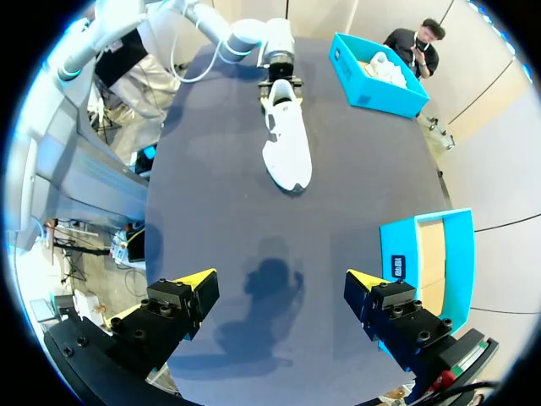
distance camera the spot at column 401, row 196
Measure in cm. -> About 44.3 cm from the camera.
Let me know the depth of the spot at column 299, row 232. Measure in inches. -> 16.2 in or so.
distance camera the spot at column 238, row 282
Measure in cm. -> I'd estimate 38.0 cm.
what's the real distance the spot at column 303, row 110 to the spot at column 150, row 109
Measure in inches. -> Somewhere around 56.3 in.
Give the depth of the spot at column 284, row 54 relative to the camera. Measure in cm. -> Depth: 36.3 cm.
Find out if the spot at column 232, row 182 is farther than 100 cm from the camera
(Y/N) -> N
